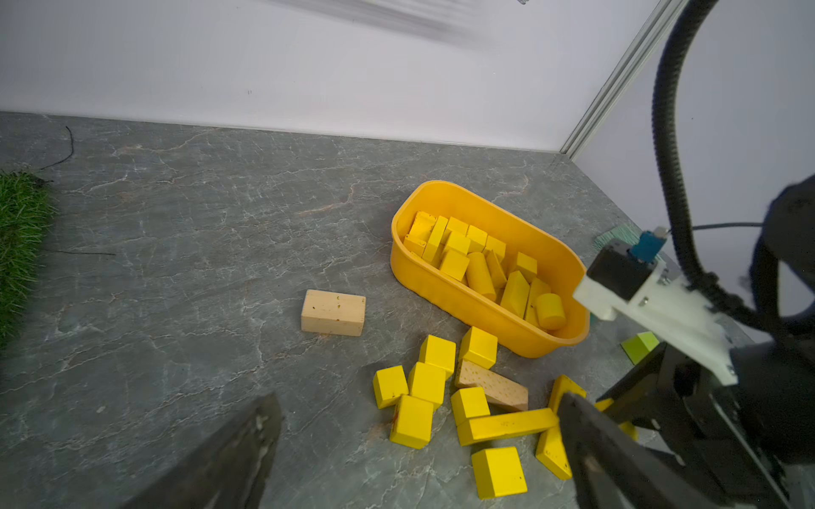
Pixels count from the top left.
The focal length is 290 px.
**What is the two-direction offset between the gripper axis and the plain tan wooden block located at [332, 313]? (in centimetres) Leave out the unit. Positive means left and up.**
(+7.6, -8.9)

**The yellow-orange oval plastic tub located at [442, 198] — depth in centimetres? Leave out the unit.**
42.0

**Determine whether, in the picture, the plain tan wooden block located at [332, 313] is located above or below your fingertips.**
above

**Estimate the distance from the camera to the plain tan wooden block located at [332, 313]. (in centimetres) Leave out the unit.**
27.9

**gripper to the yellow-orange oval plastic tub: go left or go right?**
right

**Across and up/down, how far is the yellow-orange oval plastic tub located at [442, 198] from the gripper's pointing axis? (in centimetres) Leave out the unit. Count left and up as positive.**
(-4.7, -3.8)

